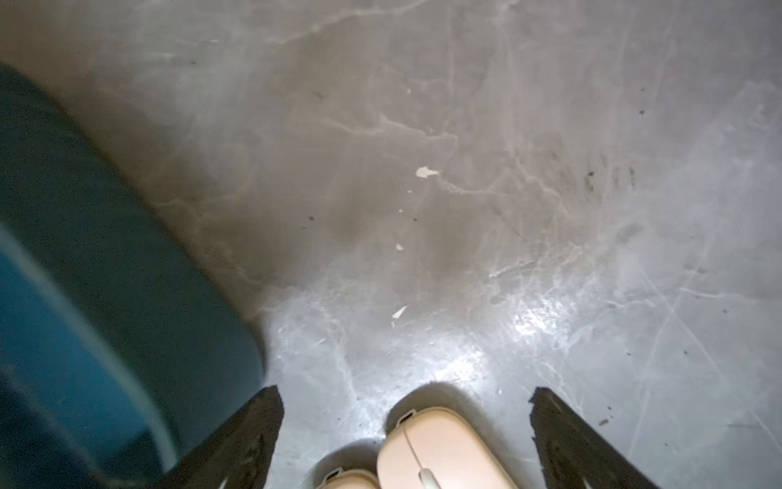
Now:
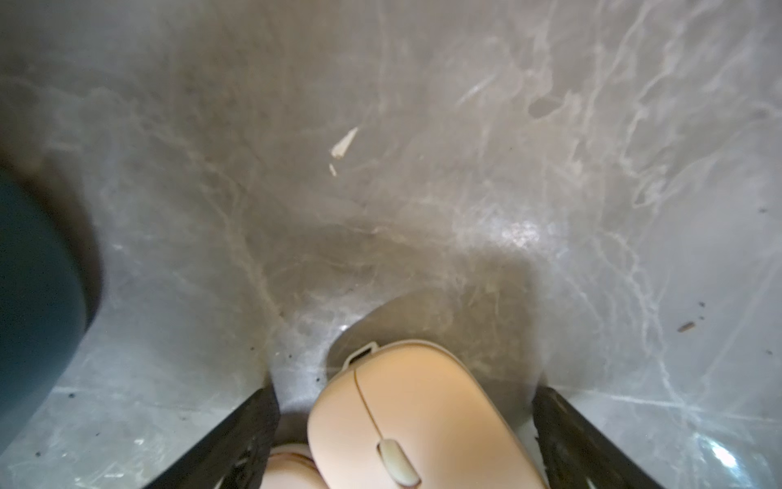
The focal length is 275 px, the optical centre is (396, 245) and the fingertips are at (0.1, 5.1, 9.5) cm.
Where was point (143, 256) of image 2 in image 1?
[290, 362]
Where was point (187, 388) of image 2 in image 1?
[296, 442]
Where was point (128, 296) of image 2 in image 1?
[277, 383]
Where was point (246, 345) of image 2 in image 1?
[335, 416]
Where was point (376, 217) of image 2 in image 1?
[413, 348]
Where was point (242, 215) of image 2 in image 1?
[345, 344]
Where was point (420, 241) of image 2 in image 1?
[436, 361]
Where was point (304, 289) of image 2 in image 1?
[372, 385]
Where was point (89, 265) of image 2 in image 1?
[263, 365]
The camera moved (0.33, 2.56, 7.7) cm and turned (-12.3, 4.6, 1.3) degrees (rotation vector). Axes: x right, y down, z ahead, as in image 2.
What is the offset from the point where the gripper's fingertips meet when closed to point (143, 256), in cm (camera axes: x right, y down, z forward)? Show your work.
Same point in image 1: (290, 362)
Lens distortion: small
Without the rotation = (290, 362) rotated by (12.3, -4.6, -1.3) degrees = (274, 302)
Parallax in x = 274 − 143 = 131 px
Pixels from centre = 274 − 396 = -122 px
Depth = (focal length × move right − pixels from centre × move ahead) ÷ parallax = (275 × 0.33 − (-122) × 7.7) ÷ 131 = (90.75 − (-939.4)) ÷ 131 = 1030.15 ÷ 131 = 7.9 cm
Right of the camera = (x − centre x) × depth ÷ focal length = (143 − 396) × 7.9 ÷ 275 = -7.3 cm
Down from the camera = (y − centre y) × depth ÷ focal length = (256 − 245) × 7.9 ÷ 275 = 0.3 cm
Offset = (right, down, depth) − fingertips = (-7.3, 0.3, 7.9) − (0.1, 5.1, 9.5) = (-7.4, -4.8, -1.6) cm
Between the fingers? no
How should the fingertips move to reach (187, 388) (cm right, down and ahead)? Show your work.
Same point in image 1: (296, 442)
Lens distortion: small
Without the rotation = (296, 442) rotated by (12.3, -4.6, -1.3) degrees = (287, 370)
Parallax in x = 287 − 187 = 100 px
Pixels from centre = 287 − 396 = -109 px
Depth = (focal length × move right − pixels from centre × move ahead) ÷ parallax = (275 × 0.33 − (-109) × 7.7) ÷ 100 = (90.75 − (-839.3)) ÷ 100 = 930.05 ÷ 100 = 9.3 cm
Right of the camera ≈ -7.1 cm
Down from the camera ≈ 4.5 cm
Offset = (right, down, depth) − fingertips = (-7.1, 4.5, 9.3) − (0.1, 5.1, 9.5) = (-7.2, -0.6, -0.2) cm
Between the fingers? no
